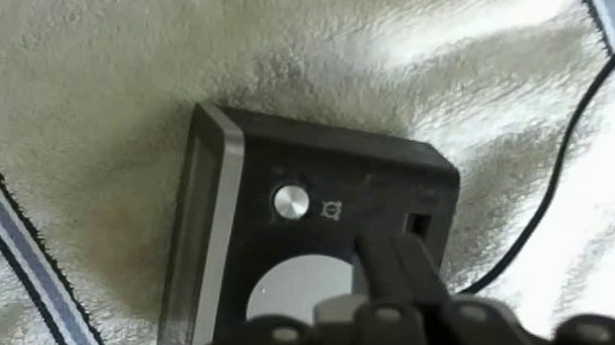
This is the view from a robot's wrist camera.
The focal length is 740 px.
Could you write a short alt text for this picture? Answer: A black device with a round silver knob lies on a pale, striped cloth as a dark gripper reaches in from the bottom edge.
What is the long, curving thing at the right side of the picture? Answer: A thin black cord
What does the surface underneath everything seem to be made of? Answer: It looks like a soft, fuzzy fabric, similar to a towel or blanket.
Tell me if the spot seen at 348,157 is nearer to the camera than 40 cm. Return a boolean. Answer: True
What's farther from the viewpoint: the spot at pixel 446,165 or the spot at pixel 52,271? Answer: spot at pixel 52,271
